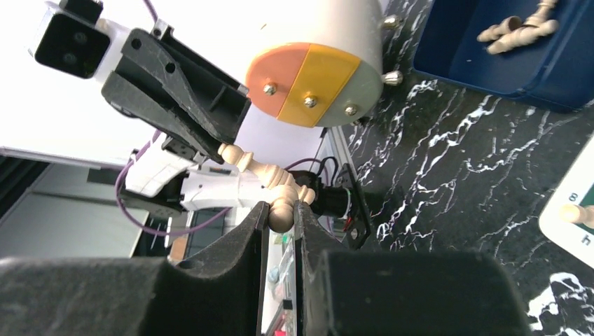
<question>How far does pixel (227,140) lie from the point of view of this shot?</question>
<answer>Around 186 mm</answer>
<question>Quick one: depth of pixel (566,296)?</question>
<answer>Around 226 mm</answer>
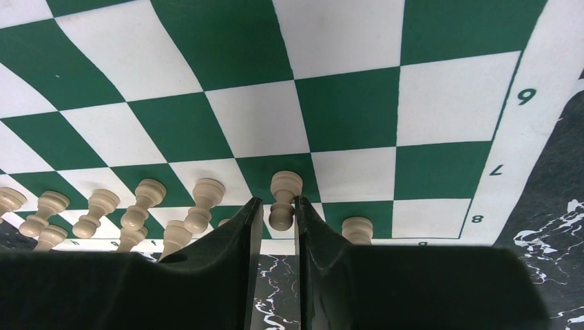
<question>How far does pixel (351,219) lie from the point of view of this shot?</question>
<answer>Around 167 mm</answer>
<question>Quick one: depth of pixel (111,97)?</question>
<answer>Around 125 mm</answer>
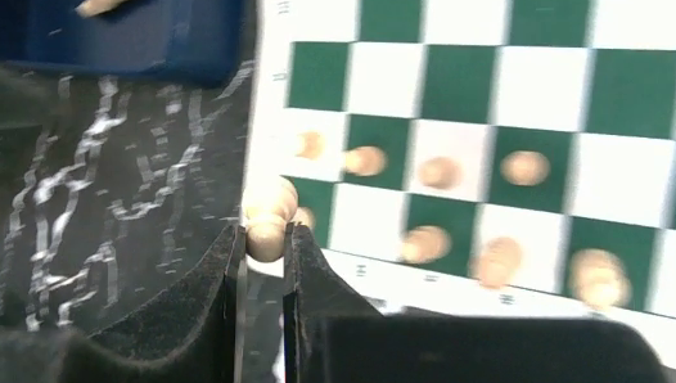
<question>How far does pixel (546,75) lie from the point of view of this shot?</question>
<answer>Around 256 mm</answer>
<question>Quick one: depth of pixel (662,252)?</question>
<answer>Around 244 mm</answer>
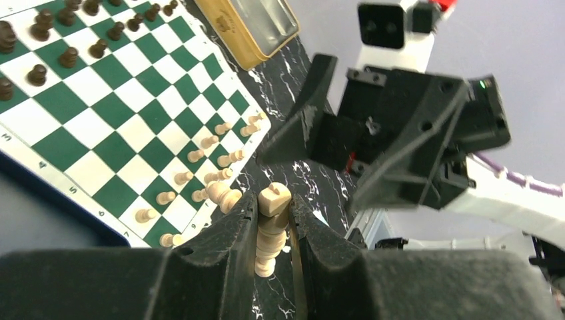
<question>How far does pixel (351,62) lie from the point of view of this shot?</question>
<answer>Around 721 mm</answer>
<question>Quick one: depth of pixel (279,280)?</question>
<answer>Around 489 mm</answer>
